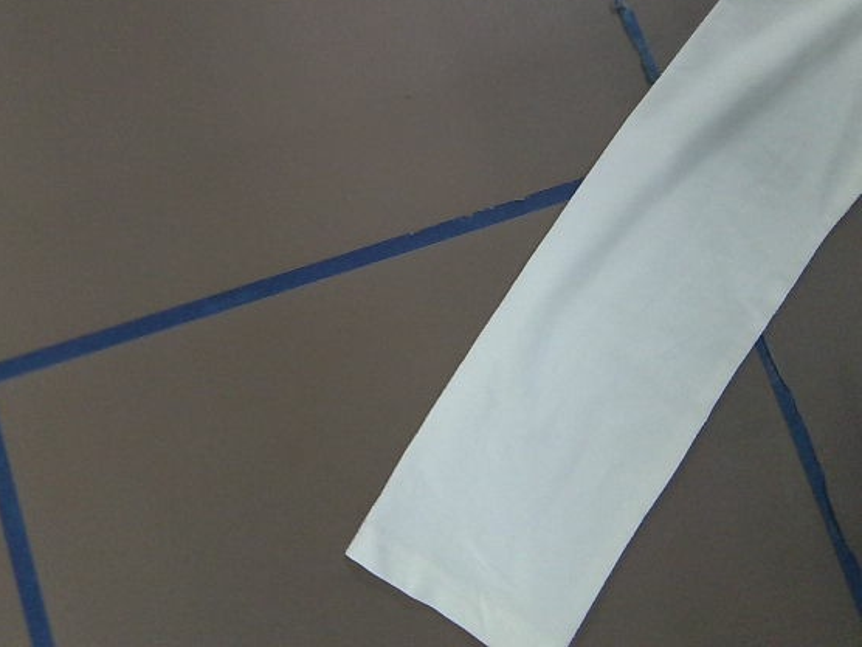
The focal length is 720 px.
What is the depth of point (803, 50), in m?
0.432
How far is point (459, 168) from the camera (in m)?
0.400
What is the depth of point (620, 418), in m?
0.383
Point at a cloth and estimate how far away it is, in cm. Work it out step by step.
Pixel: (577, 402)
Endpoints: (567, 205), (761, 331)
Span in the image = sqrt((761 - 567)^2 + (331 - 205)^2) = 231 px
Actual span ≈ 12.8 cm
Depth = focal length * actual span / span in the image = 720 * 12.8 / 231 = 39.9 cm
